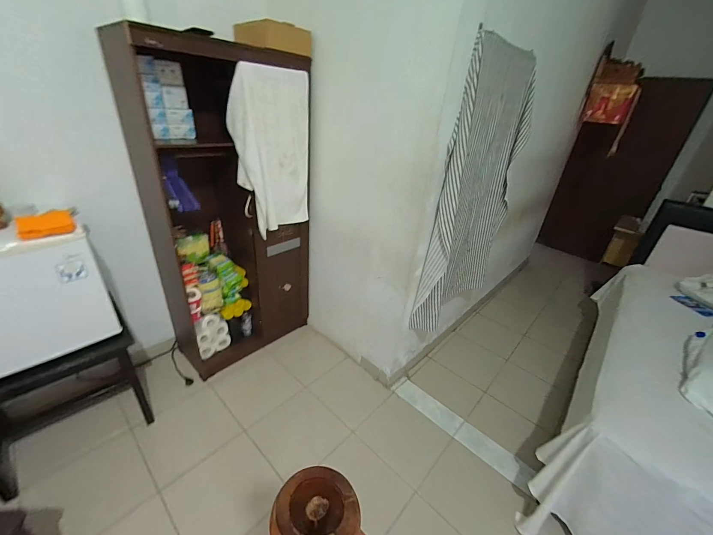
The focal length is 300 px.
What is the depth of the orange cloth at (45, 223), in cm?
109.8
